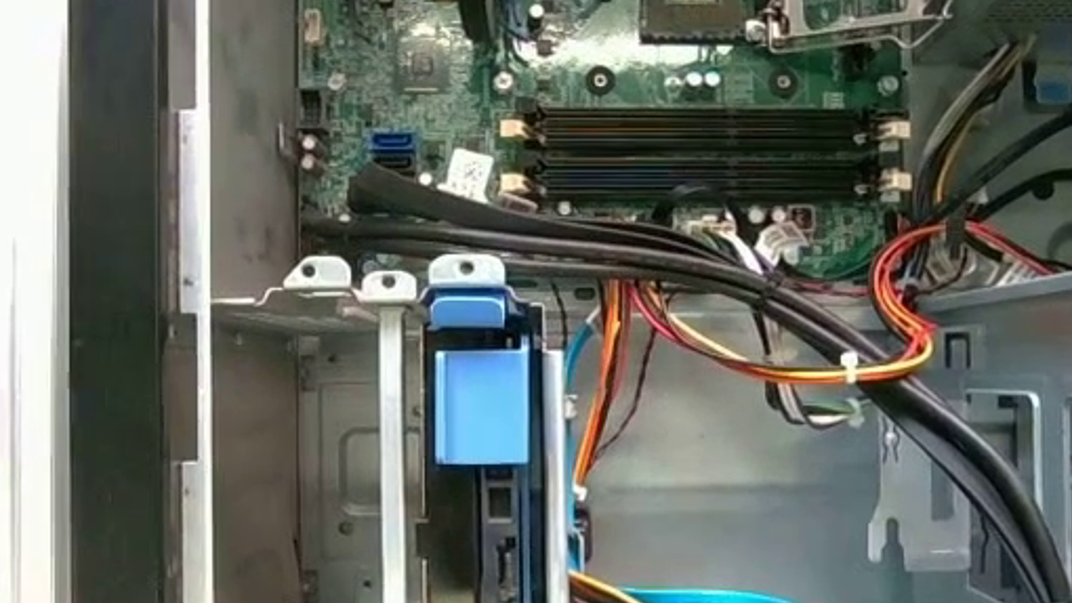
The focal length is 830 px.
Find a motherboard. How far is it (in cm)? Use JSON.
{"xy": [537, 28], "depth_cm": 33.6}
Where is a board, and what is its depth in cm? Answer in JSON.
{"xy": [392, 61], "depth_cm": 33.3}
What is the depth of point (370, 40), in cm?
33.2
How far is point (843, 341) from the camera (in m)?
0.265
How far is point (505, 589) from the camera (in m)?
0.197
